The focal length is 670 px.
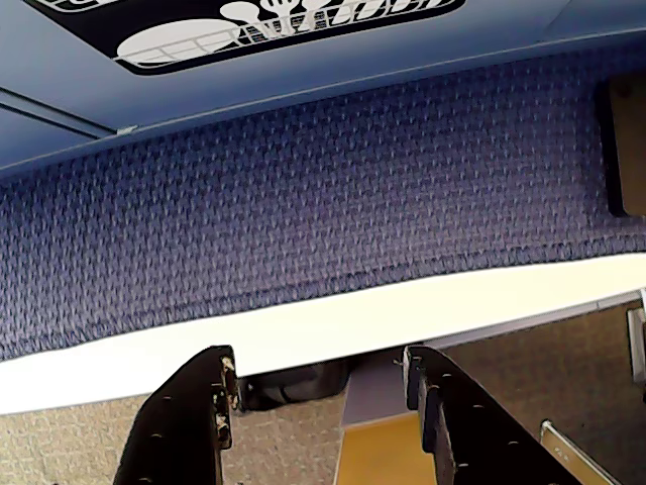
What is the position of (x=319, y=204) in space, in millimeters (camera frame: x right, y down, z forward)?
(-12, -15, 292)

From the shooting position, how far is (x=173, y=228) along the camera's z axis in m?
0.295

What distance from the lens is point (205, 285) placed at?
298 millimetres

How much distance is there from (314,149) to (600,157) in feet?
0.414

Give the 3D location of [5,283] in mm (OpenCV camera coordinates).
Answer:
(-160, 21, 300)

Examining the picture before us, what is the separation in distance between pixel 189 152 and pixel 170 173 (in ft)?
0.042

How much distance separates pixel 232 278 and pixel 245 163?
2.04 inches

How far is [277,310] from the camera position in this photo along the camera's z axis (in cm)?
30.3

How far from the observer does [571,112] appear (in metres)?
0.285

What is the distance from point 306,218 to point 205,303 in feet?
0.198

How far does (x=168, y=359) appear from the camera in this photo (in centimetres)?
30.9

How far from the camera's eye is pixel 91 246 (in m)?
0.296

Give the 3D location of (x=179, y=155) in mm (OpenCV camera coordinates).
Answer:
(-74, -37, 290)

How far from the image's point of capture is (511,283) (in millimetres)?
301

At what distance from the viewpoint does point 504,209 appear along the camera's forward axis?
0.291 metres

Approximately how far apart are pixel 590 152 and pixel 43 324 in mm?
263

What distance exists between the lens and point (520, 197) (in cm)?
29.0
